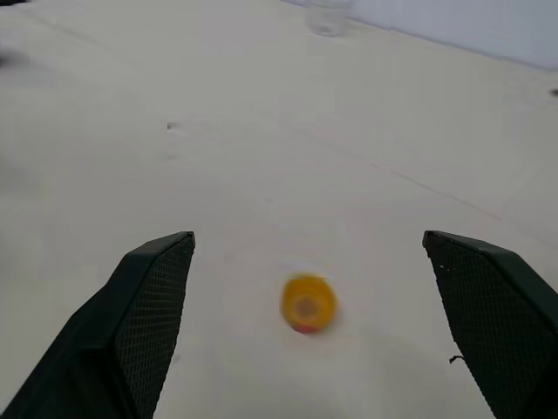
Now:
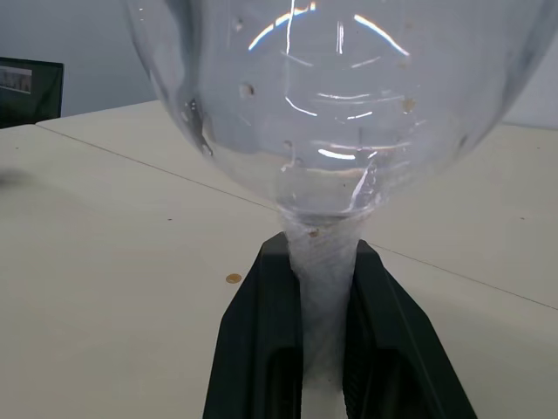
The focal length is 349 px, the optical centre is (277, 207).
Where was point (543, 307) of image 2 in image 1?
[327, 147]
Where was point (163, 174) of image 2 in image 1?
[124, 57]
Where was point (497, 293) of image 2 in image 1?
[308, 140]
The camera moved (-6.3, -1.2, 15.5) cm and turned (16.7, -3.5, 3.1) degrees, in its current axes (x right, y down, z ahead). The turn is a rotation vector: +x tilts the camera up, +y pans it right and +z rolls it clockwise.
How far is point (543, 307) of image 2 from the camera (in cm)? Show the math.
Same point in image 1: (327, 147)
Lens distortion: small
Corrected for the turn = (327, 147) rotated by (-16.7, 3.5, -3.1) degrees = (348, 246)
Parallax in x = 348 - 543 = -195 px
Pixels from centre = 348 - 277 = 71 px
Depth = (focal length * move right - pixels from centre * move ahead) / parallax = (349 * (-6.3) - 71 * 15.5) / (-195) = (-2198.7 - 1100.5) / (-195) = -3299.2 / (-195) = 16.9 cm
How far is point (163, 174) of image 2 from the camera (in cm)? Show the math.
Same point in image 1: (124, 57)
Lens distortion: small
Corrected for the turn = (124, 57) rotated by (-16.7, 3.5, -3.1) degrees = (154, 176)
Parallax in x = 154 - 163 = -9 px, too small to triangulate
Depth ≈ 32.8 cm
